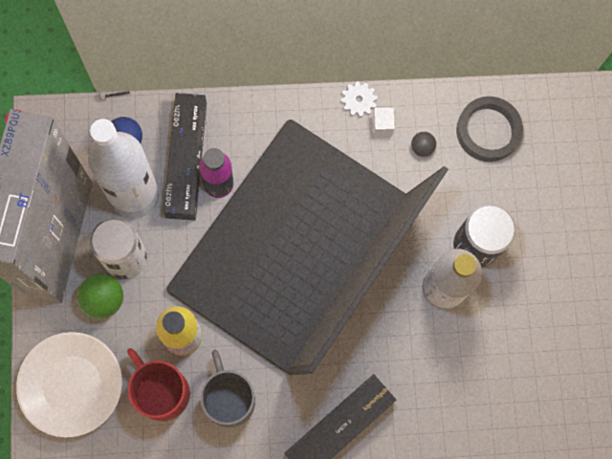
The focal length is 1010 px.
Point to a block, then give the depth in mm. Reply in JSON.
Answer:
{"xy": [382, 122], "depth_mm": 1563}

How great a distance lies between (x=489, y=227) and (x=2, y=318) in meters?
1.366

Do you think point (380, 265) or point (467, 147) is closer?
point (380, 265)

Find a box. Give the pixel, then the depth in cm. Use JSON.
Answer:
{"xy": [32, 207], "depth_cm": 127.7}

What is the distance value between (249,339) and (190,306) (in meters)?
0.101

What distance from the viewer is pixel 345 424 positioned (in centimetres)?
146.1

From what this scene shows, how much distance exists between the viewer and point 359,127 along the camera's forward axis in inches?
63.24

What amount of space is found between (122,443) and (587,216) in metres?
0.789

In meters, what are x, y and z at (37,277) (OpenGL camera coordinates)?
(-0.359, -0.065, -1.363)

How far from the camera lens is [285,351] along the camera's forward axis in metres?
1.507

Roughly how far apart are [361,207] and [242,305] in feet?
0.782

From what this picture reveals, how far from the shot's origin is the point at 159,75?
2.437 m

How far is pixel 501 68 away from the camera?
252.2 cm

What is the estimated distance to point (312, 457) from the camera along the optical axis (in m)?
1.448

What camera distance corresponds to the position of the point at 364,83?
162.4 cm

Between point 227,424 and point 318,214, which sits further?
point 318,214

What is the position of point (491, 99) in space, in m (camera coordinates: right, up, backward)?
(0.295, 0.205, -1.599)

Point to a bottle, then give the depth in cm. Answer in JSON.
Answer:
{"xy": [451, 279], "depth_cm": 140.4}

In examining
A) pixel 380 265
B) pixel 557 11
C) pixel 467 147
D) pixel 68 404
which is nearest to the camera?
pixel 380 265

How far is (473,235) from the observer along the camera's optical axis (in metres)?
1.457
